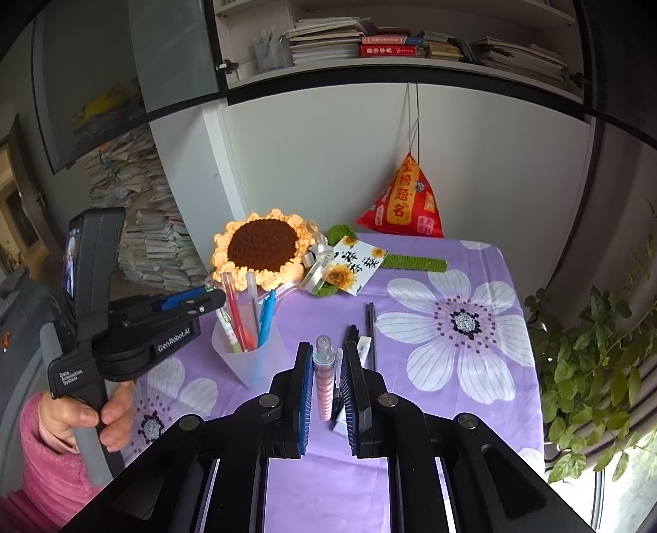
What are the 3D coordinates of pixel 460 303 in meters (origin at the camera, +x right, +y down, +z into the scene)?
(0.207, 0.057, 0.374)

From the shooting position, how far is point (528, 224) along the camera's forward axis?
611mm

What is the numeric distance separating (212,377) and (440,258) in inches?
17.05

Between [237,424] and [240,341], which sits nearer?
[237,424]

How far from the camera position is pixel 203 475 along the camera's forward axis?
0.050m

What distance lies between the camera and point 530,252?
0.663 meters

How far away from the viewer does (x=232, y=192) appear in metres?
0.753

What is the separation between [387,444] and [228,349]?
25.0cm

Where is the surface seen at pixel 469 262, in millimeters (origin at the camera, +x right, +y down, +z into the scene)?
(264, -10, 444)

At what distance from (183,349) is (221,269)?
0.150 m

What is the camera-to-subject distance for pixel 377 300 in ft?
1.322

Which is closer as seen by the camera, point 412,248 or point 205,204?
point 412,248

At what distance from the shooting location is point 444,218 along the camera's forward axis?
686mm

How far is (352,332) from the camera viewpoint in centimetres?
35.5

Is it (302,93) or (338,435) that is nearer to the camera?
(338,435)

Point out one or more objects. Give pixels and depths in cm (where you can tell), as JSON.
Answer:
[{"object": "clear cap", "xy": [323, 378]}, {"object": "translucent pen cup", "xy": [254, 359], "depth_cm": 25.6}, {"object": "plant", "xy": [597, 366]}, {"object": "purple flowered tablecloth", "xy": [457, 374], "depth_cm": 28.6}]

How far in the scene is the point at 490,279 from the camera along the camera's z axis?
403 mm

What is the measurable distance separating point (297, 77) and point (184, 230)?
0.777m
